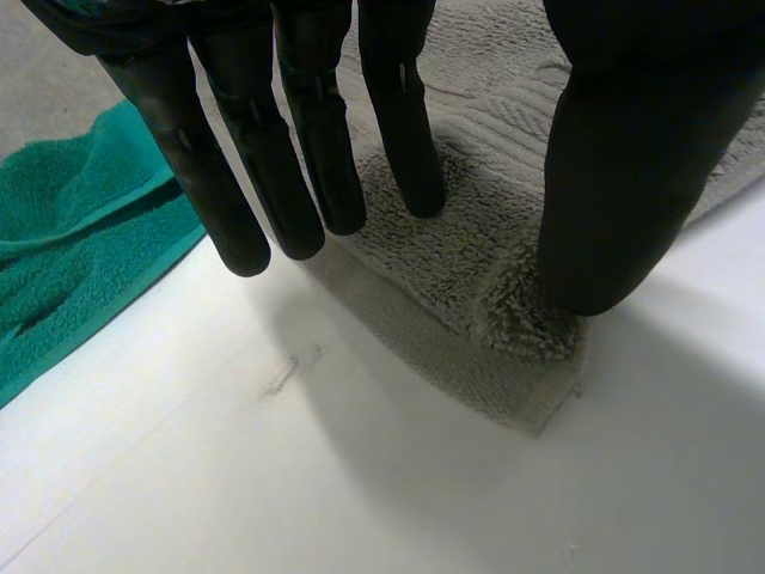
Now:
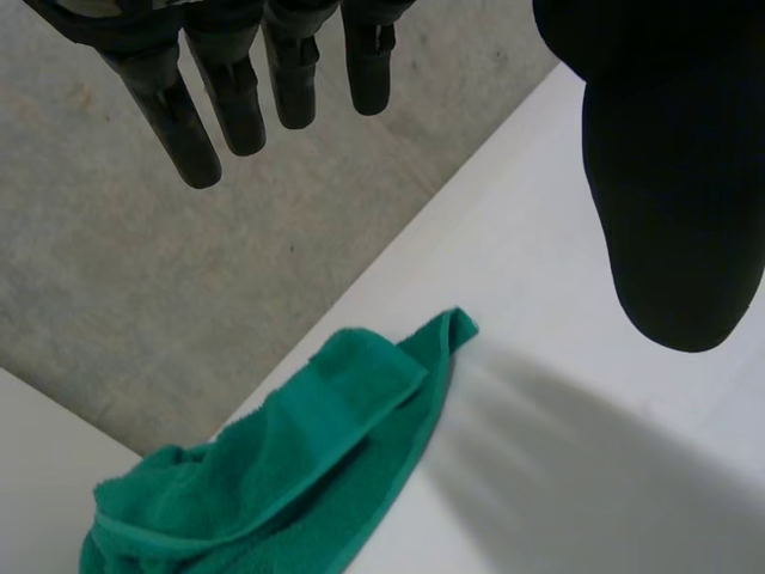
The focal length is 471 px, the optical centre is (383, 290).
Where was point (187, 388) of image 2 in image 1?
out of view
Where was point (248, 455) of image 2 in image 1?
[67, 170]
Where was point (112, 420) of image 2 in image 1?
out of view
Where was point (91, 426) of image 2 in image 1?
out of view
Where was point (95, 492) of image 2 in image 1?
out of view
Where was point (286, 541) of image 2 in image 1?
[109, 236]
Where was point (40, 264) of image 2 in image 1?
out of view
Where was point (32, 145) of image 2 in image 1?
out of view
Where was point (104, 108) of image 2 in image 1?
out of view
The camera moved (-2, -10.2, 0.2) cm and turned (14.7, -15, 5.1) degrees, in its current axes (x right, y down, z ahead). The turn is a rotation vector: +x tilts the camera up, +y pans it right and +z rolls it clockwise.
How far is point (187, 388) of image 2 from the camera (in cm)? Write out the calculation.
In image 1: out of view, so can't triangulate
Depth ~ 66.5 cm
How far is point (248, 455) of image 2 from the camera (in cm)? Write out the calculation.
In image 1: (67, 170)
Lens distortion: small
Without the rotation = (67, 170) rotated by (-14.7, 15, -5.1) degrees = (224, 320)
Disparity in y = 320 - 455 = -135 px
Pixels from centre = 320 - 290 = 30 px
Depth = (focal length * move down - pixels from centre * move ahead) / disparity = (471 * (-10.2) - 30 * 0.2) / (-135) = (-4804.2 - 6) / (-135) = -4810.2 / (-135) = 35.6 cm
